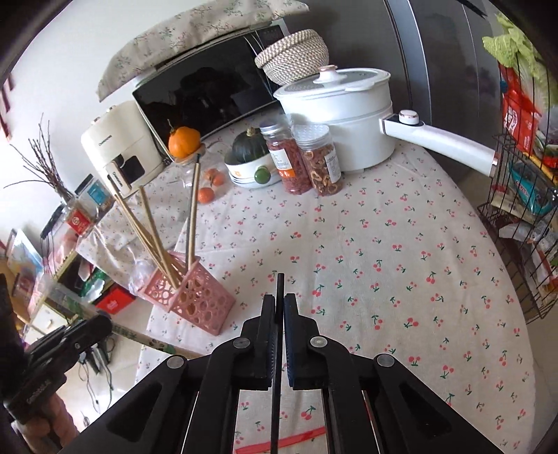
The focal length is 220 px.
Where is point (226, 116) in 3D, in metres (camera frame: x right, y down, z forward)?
(-0.153, -0.367, 0.516)

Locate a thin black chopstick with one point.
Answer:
(278,349)

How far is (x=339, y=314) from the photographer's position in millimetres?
242

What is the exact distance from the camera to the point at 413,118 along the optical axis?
0.247 metres

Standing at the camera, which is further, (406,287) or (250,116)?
(250,116)

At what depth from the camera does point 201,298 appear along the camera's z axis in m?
0.253

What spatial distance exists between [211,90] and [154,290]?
516mm

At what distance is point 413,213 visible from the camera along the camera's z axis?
0.940ft

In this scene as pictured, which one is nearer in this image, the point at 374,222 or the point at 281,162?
the point at 374,222

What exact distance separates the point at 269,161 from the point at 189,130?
21.1 centimetres

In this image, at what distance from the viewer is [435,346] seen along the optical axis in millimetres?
170

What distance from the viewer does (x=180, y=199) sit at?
2.090 feet

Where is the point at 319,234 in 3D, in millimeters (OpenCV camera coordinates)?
(60, -17, 328)

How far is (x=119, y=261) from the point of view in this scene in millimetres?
649

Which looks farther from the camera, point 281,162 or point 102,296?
point 102,296

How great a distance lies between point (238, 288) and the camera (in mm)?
320

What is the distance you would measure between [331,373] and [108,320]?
0.169m

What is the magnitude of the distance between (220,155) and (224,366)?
0.518 meters
